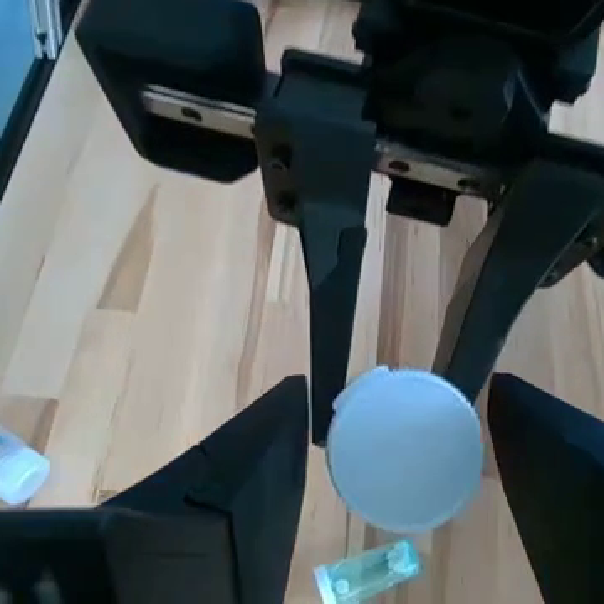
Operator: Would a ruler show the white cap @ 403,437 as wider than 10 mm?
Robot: yes
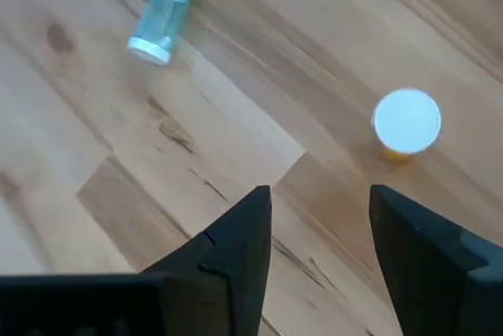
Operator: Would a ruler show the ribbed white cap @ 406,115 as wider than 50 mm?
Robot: no
